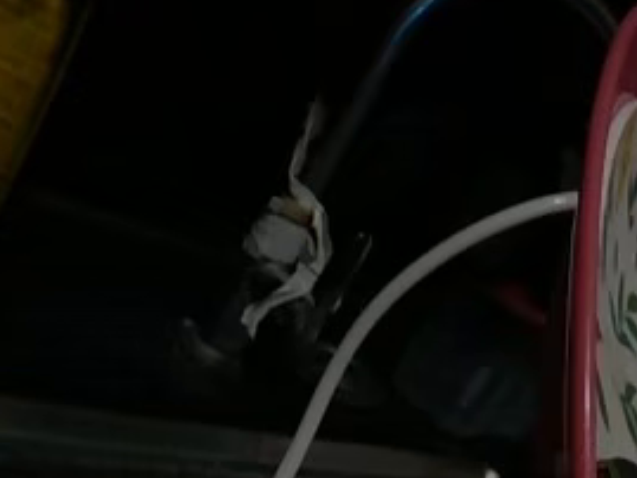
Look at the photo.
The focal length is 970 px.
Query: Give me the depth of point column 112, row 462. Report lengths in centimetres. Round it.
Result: around 48 cm
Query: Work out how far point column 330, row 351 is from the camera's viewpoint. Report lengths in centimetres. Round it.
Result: around 62 cm
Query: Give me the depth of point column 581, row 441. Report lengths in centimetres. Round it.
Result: around 9 cm
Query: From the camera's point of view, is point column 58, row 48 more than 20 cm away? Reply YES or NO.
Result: YES
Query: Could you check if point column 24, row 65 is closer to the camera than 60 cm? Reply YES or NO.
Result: YES
